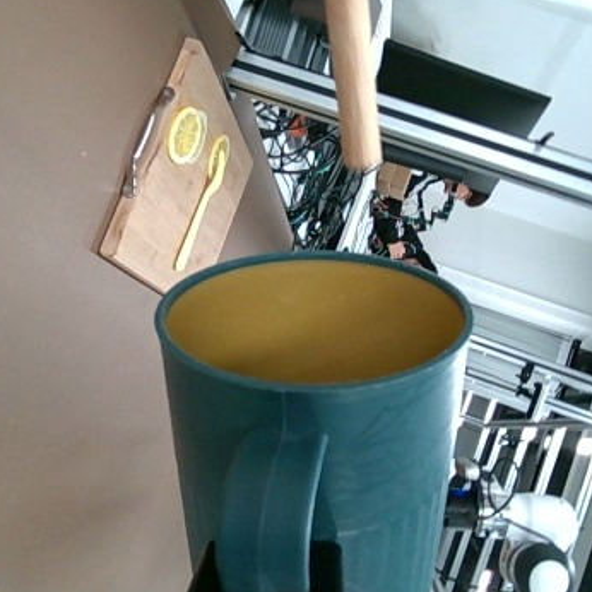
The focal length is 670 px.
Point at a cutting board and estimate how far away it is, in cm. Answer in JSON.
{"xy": [149, 223], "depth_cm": 69.3}
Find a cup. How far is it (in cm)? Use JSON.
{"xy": [313, 365], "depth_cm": 19.9}
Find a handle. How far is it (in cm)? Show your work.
Position in the image: (271, 483)
Edges: (222, 577), (309, 584)
Size in pixels = √((309 - 222)² + (584 - 577)²) = 87 px
Actual size ≈ 1.6 cm
Depth = focal length · actual size / size in pixels = 670 · 1.6 / 87 = 12.3 cm
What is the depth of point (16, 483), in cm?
63.8
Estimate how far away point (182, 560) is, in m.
1.59
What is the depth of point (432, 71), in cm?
120.1
